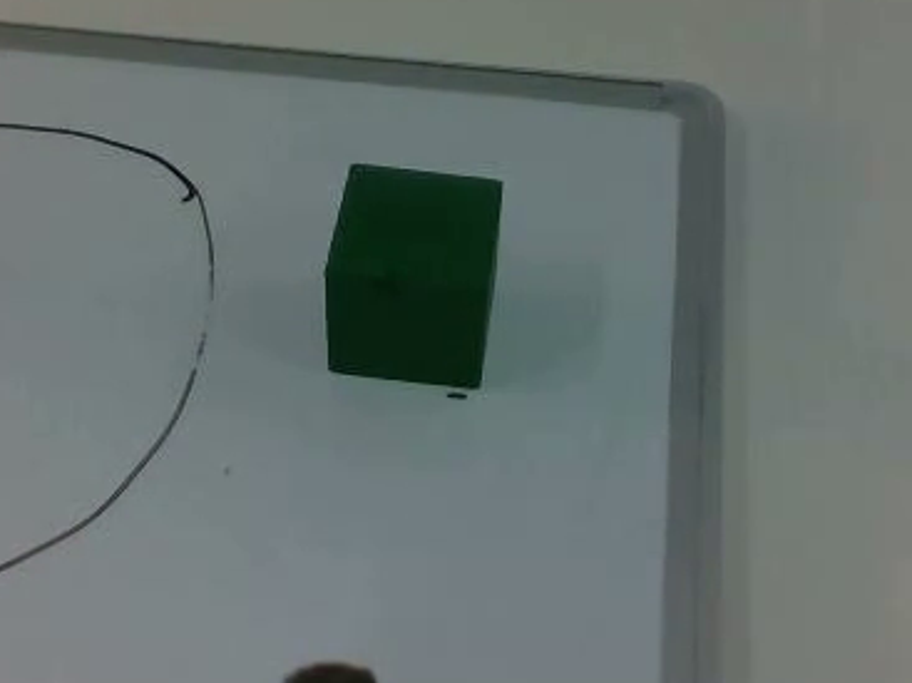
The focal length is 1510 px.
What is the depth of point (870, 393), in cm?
48.4
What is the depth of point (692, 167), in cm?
55.2
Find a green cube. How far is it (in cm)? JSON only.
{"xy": [411, 269], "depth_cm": 44.7}
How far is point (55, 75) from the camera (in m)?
0.584
